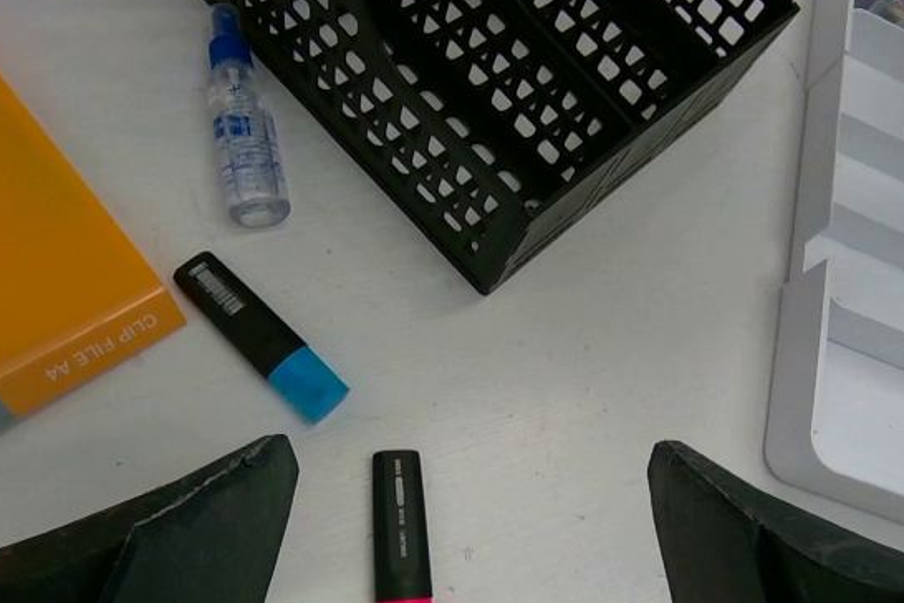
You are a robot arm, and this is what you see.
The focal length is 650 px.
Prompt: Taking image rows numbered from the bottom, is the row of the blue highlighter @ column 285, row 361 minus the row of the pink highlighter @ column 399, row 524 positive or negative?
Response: Positive

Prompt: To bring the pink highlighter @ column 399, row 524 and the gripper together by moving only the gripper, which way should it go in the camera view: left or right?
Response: Left

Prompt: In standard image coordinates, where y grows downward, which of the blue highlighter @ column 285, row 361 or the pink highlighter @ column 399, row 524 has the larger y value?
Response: The pink highlighter

